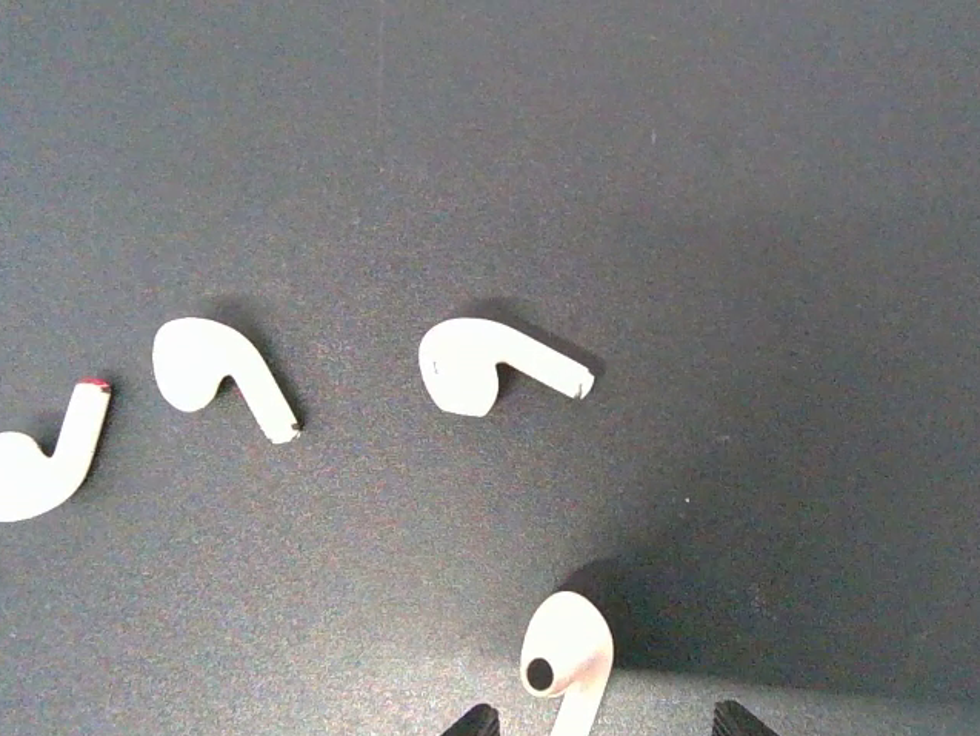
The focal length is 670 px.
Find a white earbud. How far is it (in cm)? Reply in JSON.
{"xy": [203, 353], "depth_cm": 13.3}
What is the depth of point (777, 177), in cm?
12.6
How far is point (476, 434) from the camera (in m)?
0.13
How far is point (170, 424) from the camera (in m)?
0.14
